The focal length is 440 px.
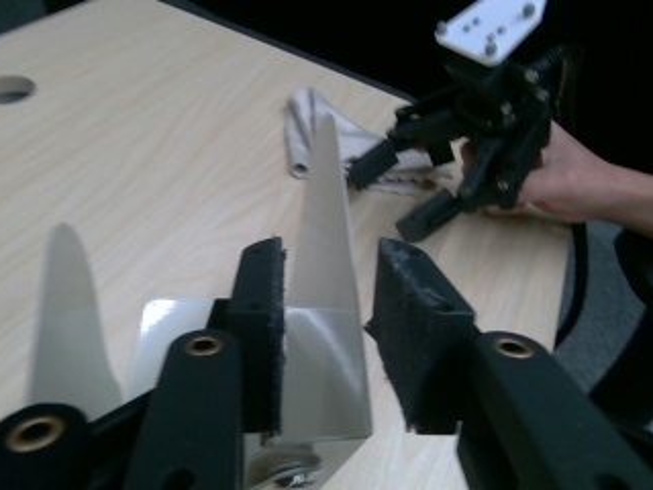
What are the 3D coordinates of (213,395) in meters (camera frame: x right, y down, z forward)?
(-0.015, 0.020, 0.058)

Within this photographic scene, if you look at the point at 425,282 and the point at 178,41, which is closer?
the point at 425,282

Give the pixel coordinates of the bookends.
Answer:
(323, 307)

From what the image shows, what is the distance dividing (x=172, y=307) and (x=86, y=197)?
0.124 metres

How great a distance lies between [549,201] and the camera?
337 mm

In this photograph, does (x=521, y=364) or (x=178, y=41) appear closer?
(x=521, y=364)

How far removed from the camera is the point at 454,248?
0.372 meters

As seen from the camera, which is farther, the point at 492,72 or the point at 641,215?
the point at 641,215

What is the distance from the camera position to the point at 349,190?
1.293ft

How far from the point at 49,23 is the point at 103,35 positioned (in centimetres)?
6.6

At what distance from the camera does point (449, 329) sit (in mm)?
76

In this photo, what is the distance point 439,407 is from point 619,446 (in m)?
0.032

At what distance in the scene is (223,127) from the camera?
0.416 metres

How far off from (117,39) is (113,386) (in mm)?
409

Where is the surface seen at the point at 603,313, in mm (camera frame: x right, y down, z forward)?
(743, 185, 1250)

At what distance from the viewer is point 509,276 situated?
0.363 meters

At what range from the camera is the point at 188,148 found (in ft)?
1.275

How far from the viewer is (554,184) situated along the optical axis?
32.9 cm
